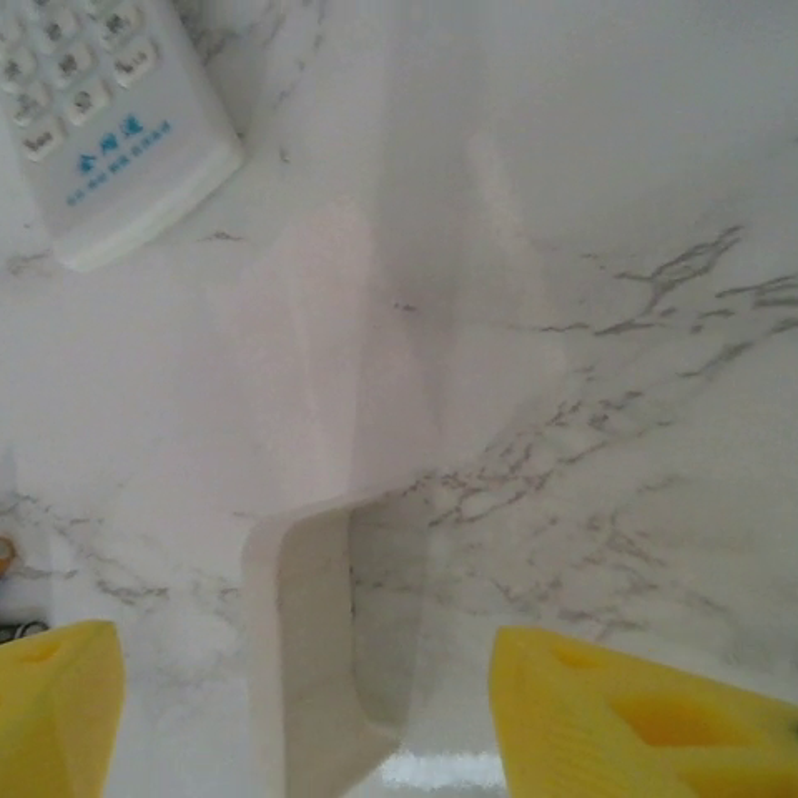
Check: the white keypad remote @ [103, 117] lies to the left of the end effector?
yes
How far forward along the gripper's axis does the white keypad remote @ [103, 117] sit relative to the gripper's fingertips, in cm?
8.5 cm
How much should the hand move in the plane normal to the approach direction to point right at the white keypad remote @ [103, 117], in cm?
left by 4.5 cm, then up by 6.9 cm
